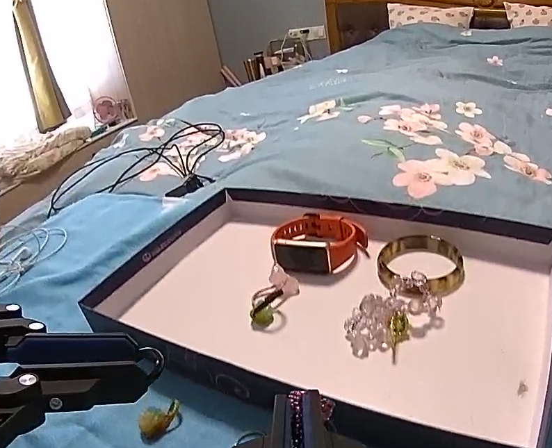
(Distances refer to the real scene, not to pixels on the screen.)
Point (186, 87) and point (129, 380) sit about 2.85 m from each other.
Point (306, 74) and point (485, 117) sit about 0.84 m from each other.
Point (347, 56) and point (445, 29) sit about 0.52 m from each other.
